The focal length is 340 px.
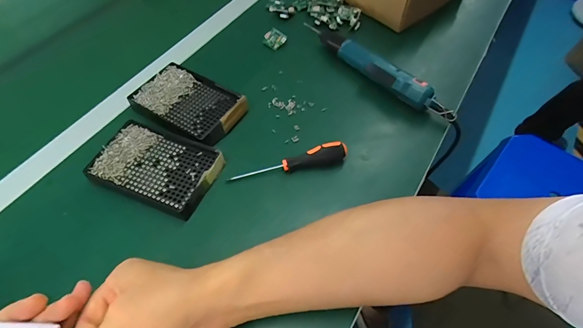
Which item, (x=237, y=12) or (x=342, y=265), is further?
(x=237, y=12)

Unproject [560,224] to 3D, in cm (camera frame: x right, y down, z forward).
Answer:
(20.1, 4.5, 25.1)

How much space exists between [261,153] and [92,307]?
242mm

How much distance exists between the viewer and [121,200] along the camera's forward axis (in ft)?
1.254

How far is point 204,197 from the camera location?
0.396 metres

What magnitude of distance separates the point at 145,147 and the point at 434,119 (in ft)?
1.253

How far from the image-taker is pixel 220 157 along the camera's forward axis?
40.8 cm

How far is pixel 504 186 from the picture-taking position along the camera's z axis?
0.934 meters

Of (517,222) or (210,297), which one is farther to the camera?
(517,222)

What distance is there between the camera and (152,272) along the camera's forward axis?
0.879 feet

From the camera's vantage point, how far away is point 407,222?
0.298 meters

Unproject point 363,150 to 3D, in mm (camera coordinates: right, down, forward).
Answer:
(98, -18, 456)

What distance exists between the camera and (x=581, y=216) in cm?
24.4

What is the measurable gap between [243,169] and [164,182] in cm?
9.4

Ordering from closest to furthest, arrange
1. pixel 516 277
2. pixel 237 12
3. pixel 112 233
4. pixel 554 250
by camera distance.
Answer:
pixel 554 250
pixel 516 277
pixel 112 233
pixel 237 12

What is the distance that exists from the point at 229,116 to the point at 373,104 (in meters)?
0.207

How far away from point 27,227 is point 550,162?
1020 mm

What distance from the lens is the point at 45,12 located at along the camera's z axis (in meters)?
0.654

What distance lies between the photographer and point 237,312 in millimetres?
274

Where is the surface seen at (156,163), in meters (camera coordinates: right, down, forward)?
(-0.163, -0.001, 0.409)

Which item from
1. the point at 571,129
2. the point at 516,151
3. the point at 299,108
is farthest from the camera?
the point at 571,129

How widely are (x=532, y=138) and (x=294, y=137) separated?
652mm

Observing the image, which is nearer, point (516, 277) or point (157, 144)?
point (516, 277)
